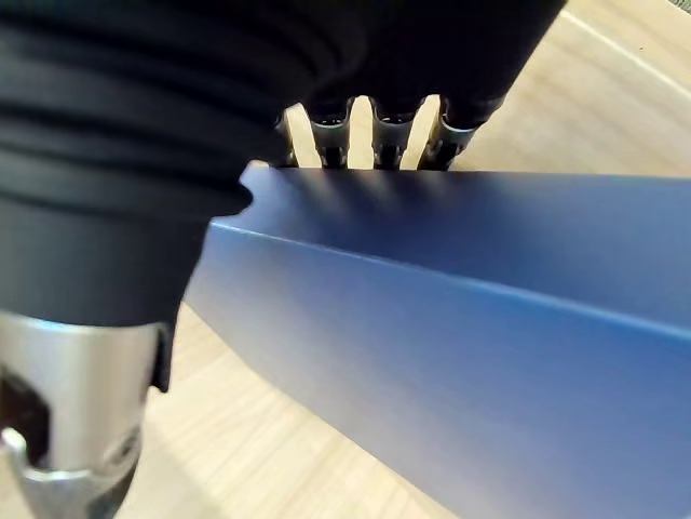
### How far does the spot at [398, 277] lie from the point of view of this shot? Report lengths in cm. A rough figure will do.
approximately 7 cm

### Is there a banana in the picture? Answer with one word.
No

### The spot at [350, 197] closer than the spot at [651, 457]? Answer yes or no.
no

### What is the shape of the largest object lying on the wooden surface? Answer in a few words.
A long rectangular box shape.

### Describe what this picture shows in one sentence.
A black and silver robotic hand is reaching over a long blue box-shaped object on a light wooden surface.

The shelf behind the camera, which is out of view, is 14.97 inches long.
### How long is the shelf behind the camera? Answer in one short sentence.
The shelf is 14.97 inches long.

